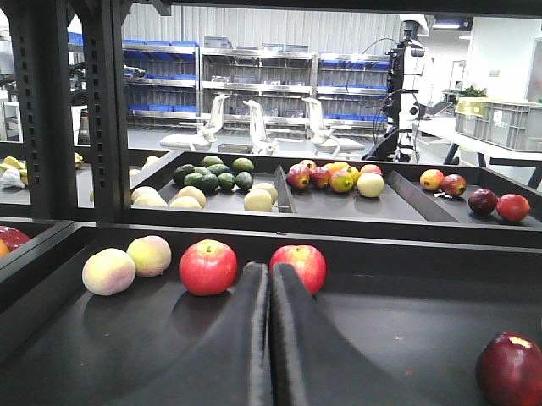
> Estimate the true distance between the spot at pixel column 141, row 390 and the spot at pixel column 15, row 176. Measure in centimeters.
About 143 cm, straight-line.
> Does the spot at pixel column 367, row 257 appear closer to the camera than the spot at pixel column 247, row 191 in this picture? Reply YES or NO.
YES
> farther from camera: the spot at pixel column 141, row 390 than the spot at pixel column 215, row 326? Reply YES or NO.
NO
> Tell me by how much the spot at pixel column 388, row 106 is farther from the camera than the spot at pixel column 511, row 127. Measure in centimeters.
Approximately 33 cm.
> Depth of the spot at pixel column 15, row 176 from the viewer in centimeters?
About 128 cm from the camera.
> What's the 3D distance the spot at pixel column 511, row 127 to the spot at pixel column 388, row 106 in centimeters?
About 62 cm, straight-line.
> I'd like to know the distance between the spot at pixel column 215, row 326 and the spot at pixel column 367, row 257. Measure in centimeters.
The distance is about 77 cm.
